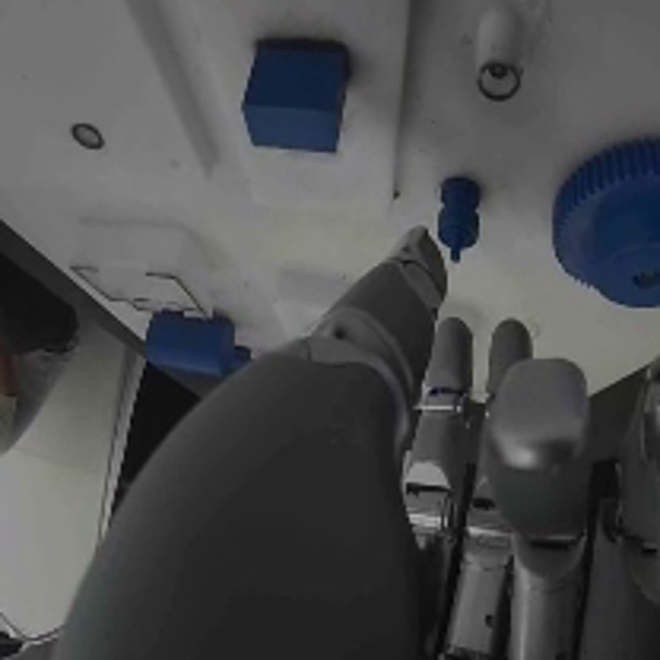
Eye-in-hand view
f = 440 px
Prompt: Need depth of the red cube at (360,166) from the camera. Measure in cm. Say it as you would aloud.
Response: Not in this picture.

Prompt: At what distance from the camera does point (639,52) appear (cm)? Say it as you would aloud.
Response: Eight centimetres.

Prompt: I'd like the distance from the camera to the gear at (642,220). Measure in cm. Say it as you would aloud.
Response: Ten centimetres.

